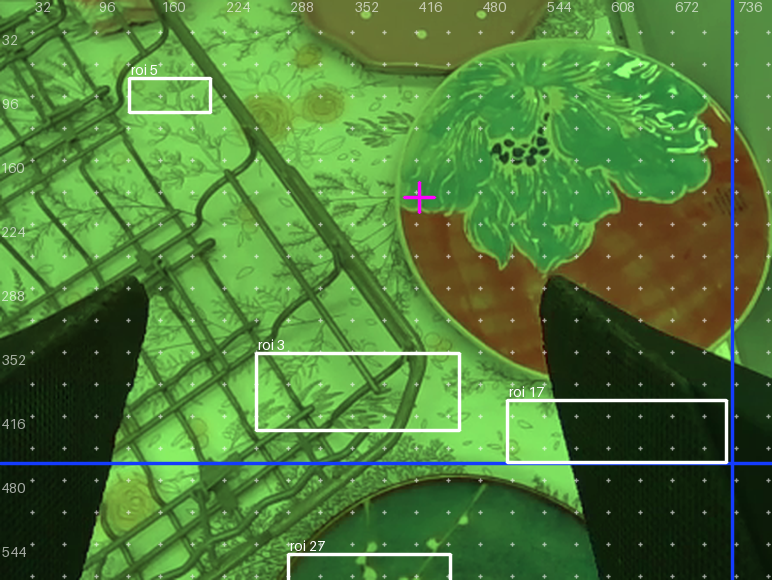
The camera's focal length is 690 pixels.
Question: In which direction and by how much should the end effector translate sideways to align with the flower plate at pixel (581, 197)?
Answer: right: 14.2 centimetres

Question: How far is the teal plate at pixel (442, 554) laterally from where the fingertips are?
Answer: right: 5.0 centimetres

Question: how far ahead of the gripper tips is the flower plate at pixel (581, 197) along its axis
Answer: 18.8 centimetres

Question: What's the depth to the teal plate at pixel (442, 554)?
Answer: 34.3 centimetres

